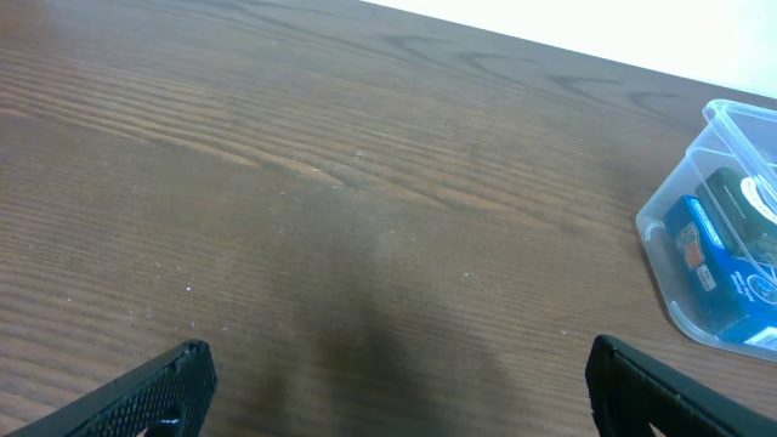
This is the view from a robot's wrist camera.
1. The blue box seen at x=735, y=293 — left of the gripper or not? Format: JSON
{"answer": false}
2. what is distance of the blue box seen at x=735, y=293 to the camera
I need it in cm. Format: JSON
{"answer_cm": 21.3}
